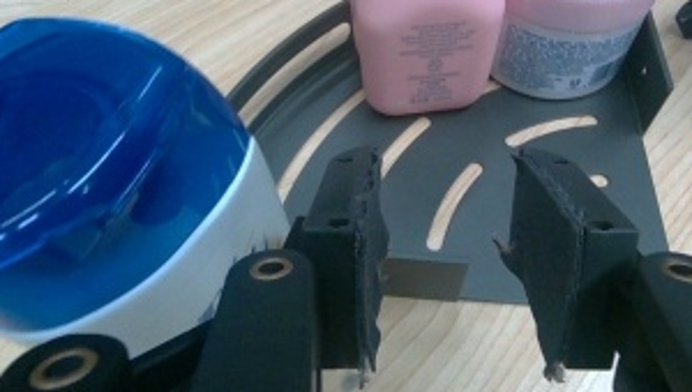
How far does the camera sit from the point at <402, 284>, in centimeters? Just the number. 21.3
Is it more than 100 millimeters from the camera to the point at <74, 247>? no
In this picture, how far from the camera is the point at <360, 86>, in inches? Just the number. 11.5
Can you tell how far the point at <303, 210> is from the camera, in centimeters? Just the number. 24.9
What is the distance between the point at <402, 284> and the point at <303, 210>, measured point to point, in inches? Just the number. 2.6
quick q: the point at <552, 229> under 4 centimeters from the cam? no
